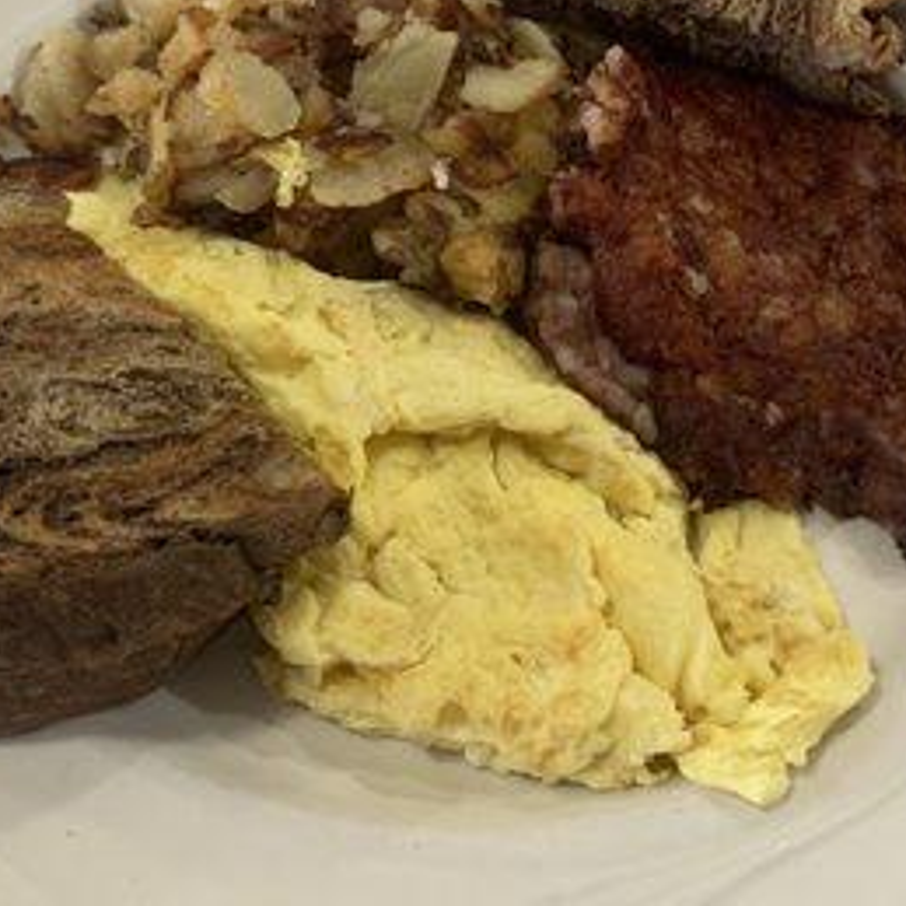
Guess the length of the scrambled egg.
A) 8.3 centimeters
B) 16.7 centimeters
B

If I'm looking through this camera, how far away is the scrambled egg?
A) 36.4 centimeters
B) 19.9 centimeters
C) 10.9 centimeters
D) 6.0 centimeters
A

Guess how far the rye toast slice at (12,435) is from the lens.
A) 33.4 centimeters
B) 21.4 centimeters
A

